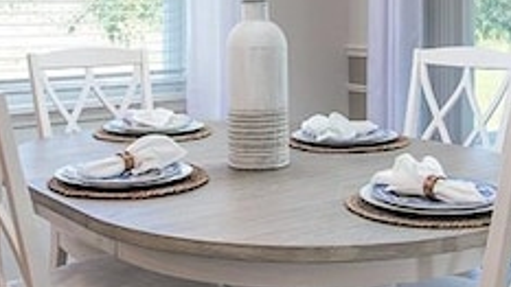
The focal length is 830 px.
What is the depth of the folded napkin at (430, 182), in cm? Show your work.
Edges: (372, 178), (488, 199)
Physical size ≈ 24.5 cm
Size in pixels = sqrt((488 - 372)^2 + (199 - 178)^2) = 118 px
Depth = focal length * physical size / size in pixels = 830 * 24.5 / 118 = 172.3 cm
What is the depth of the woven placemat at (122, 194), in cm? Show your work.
Edges: (52, 191), (209, 177)
Physical size ≈ 34.8 cm
Size in pixels = sqrt((209 - 52)^2 + (191 - 177)^2) = 158 px
Depth = focal length * physical size / size in pixels = 830 * 34.8 / 158 = 182.8 cm
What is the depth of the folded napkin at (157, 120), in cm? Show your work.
Edges: (121, 116), (193, 121)
Physical size ≈ 22.6 cm
Size in pixels = sqrt((193 - 121)^2 + (121 - 116)^2) = 72 px
Depth = focal length * physical size / size in pixels = 830 * 22.6 / 72 = 260.5 cm
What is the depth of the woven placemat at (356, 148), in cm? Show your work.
Edges: (291, 147), (408, 143)
Physical size ≈ 33.2 cm
Size in pixels = sqrt((408 - 291)^2 + (147 - 143)^2) = 117 px
Depth = focal length * physical size / size in pixels = 830 * 33.2 / 117 = 235.5 cm
